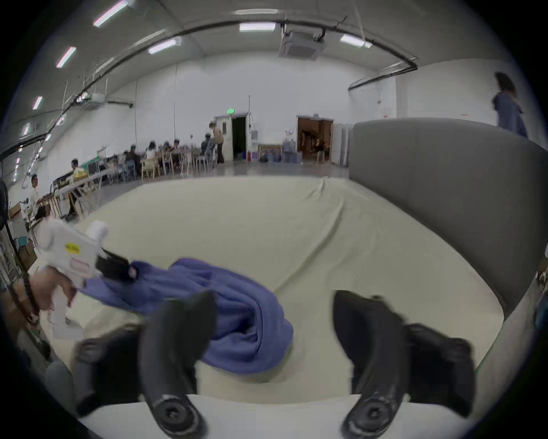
Looking at the point at (360, 135) and the point at (387, 285), what sits nearer the lens is the point at (387, 285).
The range from the camera to the point at (217, 109) is 559.8 centimetres.
The 3D distance between the point at (387, 285) and the point at (399, 308) comes to 6.8 centimetres.
